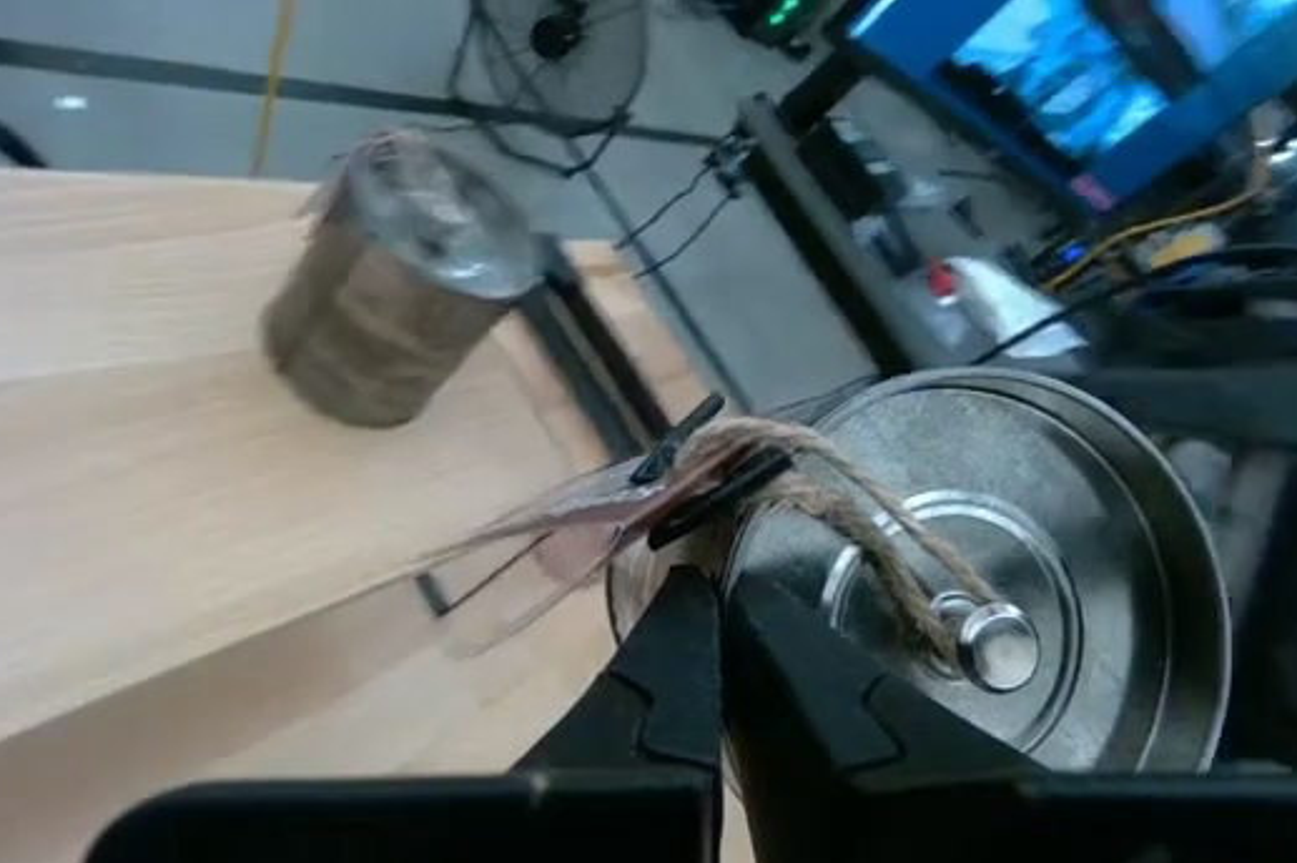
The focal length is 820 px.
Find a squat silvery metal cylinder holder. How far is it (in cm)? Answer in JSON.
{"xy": [415, 272], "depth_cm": 27.6}
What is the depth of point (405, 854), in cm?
3.6
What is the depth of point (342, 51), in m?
2.18
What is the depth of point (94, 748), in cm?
34.4
